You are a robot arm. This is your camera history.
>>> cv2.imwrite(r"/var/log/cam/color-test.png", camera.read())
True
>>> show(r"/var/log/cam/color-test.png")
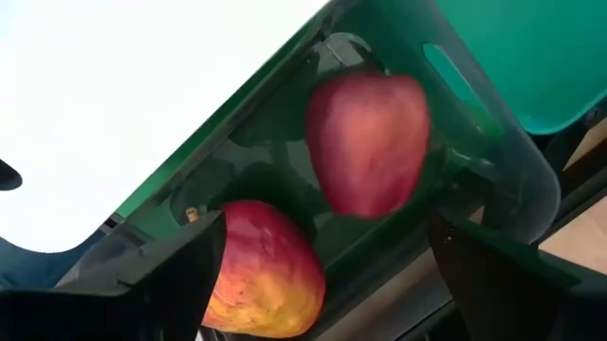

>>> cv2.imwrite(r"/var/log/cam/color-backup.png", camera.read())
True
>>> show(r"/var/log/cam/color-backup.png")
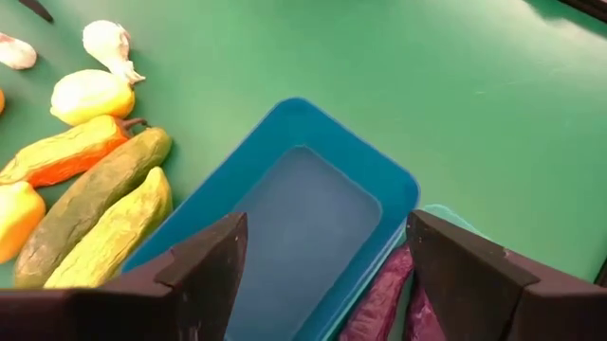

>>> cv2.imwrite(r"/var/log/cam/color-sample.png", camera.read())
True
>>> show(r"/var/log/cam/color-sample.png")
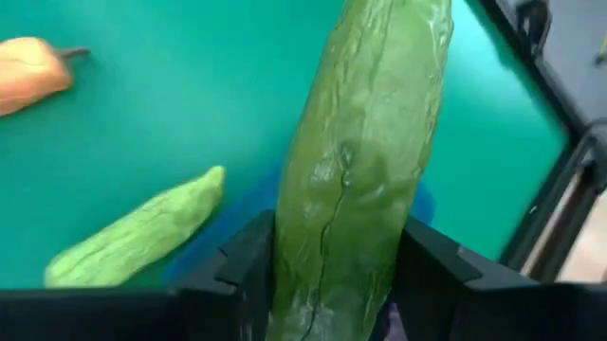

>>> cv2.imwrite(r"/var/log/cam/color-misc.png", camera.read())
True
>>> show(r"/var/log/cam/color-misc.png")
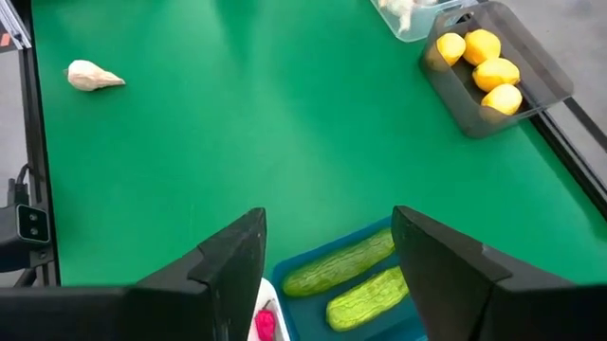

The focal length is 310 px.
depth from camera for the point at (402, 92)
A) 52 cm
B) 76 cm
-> A) 52 cm
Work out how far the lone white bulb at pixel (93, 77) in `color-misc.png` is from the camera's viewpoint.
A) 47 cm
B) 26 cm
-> A) 47 cm
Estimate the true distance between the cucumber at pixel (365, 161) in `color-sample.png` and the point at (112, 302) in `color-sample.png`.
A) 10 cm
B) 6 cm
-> B) 6 cm
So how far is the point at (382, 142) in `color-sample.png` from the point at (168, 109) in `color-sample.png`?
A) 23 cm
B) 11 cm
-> A) 23 cm
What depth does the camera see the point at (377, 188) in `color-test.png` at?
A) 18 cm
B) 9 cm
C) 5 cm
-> A) 18 cm
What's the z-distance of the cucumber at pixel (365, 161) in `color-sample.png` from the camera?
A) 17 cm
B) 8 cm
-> B) 8 cm
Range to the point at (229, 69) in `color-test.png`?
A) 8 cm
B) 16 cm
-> B) 16 cm
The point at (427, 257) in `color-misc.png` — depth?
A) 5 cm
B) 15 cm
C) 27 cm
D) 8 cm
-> D) 8 cm
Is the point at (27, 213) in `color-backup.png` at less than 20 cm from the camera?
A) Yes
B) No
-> B) No
